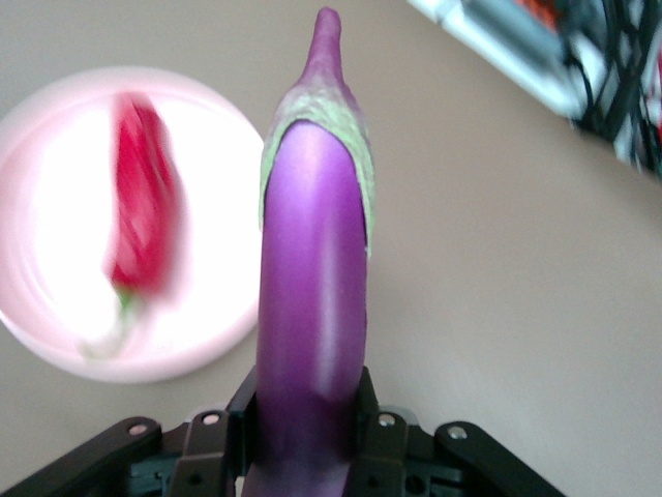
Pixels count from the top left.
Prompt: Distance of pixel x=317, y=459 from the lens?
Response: About 4.6 in

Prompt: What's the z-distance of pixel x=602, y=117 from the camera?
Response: About 13.5 in

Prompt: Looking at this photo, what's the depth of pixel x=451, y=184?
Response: About 12.5 in

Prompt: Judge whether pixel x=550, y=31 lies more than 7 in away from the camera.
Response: Yes

